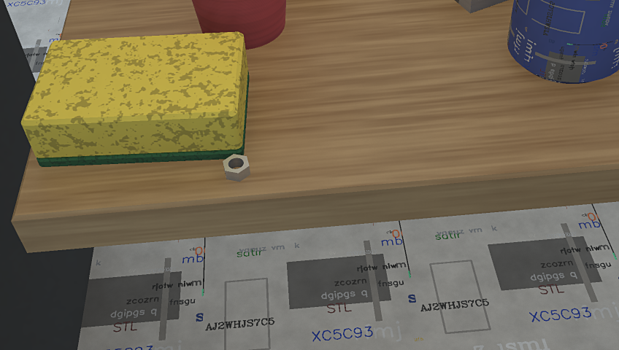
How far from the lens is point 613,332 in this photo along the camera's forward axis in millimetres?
1290

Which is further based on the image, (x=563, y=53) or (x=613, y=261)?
(x=613, y=261)

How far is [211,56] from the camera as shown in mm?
419

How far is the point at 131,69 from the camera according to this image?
414mm

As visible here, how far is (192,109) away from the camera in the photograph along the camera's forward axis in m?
0.388

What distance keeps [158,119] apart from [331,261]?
1062mm

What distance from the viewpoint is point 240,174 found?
39.4 cm

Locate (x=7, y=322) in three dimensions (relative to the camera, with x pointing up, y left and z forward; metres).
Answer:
(-0.200, 0.408, 1.027)

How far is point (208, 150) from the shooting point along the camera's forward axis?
404 mm

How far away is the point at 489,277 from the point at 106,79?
109.2cm

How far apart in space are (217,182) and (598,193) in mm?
203

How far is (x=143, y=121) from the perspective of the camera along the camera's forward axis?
0.388m

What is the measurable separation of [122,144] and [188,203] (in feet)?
0.159

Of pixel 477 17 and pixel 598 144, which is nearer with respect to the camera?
pixel 598 144

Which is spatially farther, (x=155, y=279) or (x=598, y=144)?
(x=155, y=279)

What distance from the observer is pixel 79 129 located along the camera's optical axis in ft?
1.284

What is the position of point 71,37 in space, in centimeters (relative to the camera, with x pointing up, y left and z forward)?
(9.0, 15.5, 49.6)
